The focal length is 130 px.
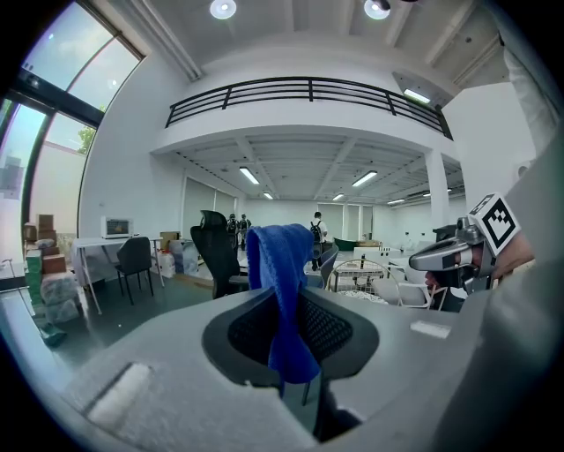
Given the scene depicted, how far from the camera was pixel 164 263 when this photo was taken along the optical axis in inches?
74.70

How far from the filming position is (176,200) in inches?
109.63

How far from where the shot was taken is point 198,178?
3.457m

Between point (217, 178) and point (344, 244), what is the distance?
5.729m

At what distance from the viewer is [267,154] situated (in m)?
2.799

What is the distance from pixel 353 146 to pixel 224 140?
2.517 metres

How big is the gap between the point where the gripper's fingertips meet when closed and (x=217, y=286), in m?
0.965

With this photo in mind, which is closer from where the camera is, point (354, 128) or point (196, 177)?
point (354, 128)

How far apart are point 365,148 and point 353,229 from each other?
12.181ft

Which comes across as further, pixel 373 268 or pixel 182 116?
pixel 182 116

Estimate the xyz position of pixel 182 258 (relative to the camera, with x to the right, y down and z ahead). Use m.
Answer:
(-2.210, 0.747, 2.491)

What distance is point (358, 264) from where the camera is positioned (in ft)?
5.498

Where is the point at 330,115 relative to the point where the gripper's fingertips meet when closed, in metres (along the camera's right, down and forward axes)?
(0.639, -1.533, 1.341)

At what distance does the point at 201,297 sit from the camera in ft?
4.996

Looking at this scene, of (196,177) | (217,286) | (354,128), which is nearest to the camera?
(217,286)

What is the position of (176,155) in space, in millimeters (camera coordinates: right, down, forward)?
(-2529, -1632, 2465)

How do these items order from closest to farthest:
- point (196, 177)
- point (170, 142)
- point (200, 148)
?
point (170, 142), point (200, 148), point (196, 177)

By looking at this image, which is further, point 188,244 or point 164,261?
point 188,244

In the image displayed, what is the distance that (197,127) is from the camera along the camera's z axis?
165.9 cm

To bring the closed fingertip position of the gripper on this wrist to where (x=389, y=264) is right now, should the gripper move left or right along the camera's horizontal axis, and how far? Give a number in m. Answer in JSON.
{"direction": "right", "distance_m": 1.909}

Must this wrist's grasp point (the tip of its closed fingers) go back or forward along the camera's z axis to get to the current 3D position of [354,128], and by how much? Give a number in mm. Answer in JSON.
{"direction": "forward", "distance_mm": 1309}

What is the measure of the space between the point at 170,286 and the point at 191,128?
8.435ft

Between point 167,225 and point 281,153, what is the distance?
3.100 meters

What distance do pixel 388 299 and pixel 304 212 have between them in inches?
180.59

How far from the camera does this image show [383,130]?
4.505ft

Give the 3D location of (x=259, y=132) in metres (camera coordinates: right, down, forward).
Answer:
(-0.340, -1.320, 1.688)

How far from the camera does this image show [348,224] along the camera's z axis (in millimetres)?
5208
